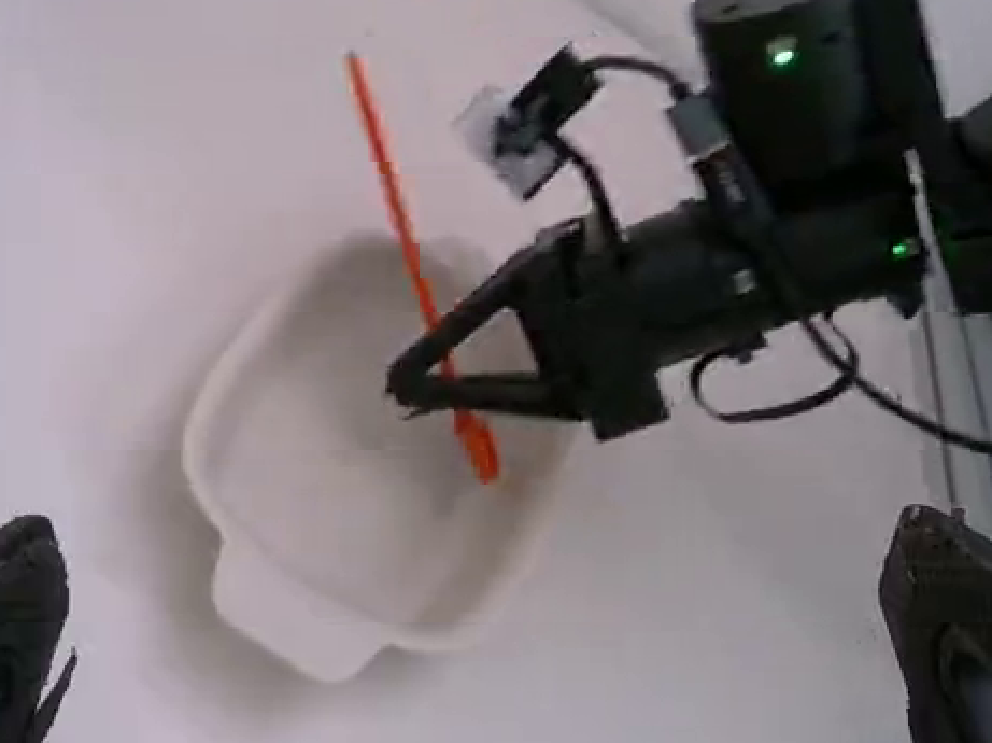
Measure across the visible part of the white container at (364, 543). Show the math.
Actual size: about 14.5 cm
Edges: (227, 349), (492, 614)
Size in the image = sqrt((492 - 227)^2 + (614 - 349)^2) = 375 px
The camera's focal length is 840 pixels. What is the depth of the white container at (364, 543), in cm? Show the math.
Distance from the camera = focal length * actual size / size in the image = 840 * 14.5 / 375 = 32.5 cm
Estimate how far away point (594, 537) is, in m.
0.41
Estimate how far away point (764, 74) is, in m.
0.27
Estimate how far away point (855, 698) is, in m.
0.42
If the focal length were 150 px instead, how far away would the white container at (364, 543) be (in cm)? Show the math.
Distance from the camera = focal length * actual size / size in the image = 150 * 14.5 / 375 = 5.8 cm
